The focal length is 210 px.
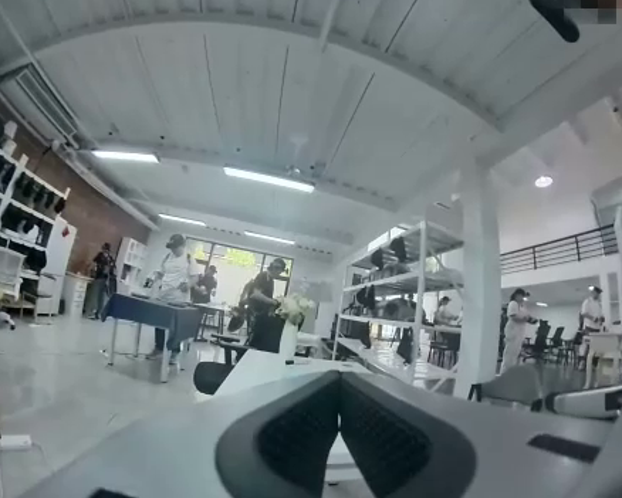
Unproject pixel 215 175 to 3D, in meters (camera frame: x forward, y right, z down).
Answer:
(3.476, -1.623, -1.255)

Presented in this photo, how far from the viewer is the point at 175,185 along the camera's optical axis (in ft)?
12.867

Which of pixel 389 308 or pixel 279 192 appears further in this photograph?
pixel 279 192

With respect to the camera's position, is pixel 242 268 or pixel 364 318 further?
pixel 242 268

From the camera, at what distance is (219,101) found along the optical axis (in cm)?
204.8

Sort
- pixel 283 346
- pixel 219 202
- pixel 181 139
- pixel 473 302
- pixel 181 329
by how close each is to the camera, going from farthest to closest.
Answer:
pixel 219 202, pixel 181 139, pixel 181 329, pixel 473 302, pixel 283 346

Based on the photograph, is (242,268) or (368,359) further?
(242,268)

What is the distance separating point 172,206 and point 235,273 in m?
2.034

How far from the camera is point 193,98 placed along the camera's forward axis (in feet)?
6.623

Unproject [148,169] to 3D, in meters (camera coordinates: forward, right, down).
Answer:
(3.414, -2.964, -1.480)

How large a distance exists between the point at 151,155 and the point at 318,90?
2.265 metres

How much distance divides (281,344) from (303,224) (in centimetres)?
400.1

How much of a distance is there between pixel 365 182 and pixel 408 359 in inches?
96.74

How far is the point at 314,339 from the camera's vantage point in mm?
2574

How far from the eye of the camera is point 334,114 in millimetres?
2026

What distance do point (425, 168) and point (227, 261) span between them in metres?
4.194

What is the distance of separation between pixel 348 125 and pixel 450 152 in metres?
1.188

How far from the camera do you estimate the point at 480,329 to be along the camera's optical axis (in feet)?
4.155

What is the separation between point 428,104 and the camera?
162.2 centimetres

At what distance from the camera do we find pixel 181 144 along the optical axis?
2779mm

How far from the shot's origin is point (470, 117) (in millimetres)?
1558

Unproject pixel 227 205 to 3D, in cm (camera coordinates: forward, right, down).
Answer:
(452.0, -178.3, -95.5)

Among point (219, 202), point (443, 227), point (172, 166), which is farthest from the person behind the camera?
point (219, 202)
